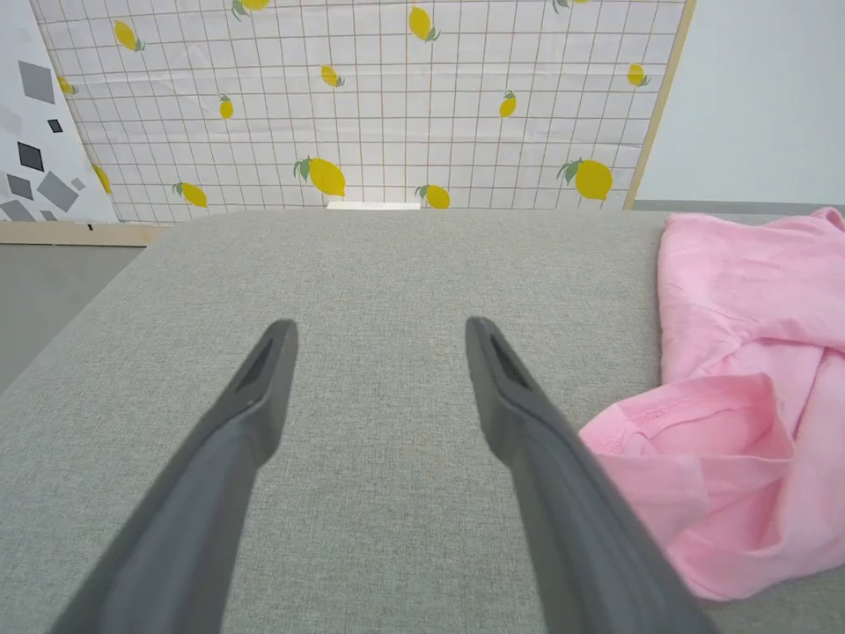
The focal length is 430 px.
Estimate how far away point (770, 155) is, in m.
1.009
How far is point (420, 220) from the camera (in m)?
0.461
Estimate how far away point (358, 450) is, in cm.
24.1
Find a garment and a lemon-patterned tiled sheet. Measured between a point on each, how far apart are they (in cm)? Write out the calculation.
Garment: pixel (762, 456), depth ≈ 19.1 cm
Lemon-patterned tiled sheet: pixel (257, 104), depth ≈ 90.3 cm
Difference in the image plane ≈ 63.7 cm
Depth difference = 90.3 - 19.1 = 71.2 cm
Distance = sqrt(difference in the image plane^2 + depth difference^2) = sqrt(63.7^2 + 71.2^2) = 95.5 cm
